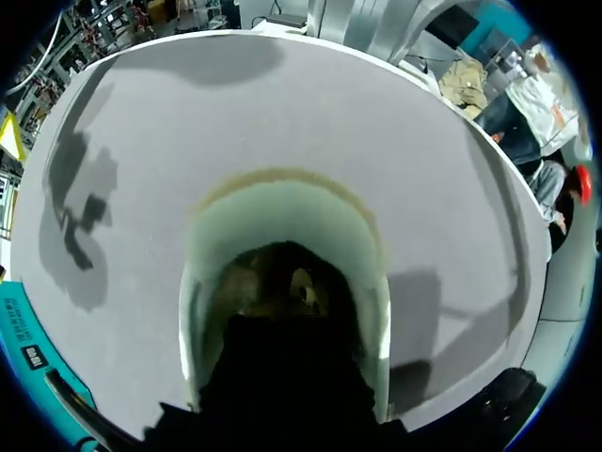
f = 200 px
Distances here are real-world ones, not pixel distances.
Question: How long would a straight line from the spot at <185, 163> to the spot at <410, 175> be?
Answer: 8.2 inches

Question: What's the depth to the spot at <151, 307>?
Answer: 5.0 inches

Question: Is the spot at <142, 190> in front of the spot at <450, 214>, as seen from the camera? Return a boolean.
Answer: true

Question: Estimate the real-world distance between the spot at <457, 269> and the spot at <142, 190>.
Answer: 12.7 inches

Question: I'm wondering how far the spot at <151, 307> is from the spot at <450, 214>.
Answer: 11.8 inches

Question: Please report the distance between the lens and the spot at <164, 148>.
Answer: 5.9 inches

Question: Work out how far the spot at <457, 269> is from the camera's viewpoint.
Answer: 6.1 inches

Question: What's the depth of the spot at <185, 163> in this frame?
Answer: 5.9 inches

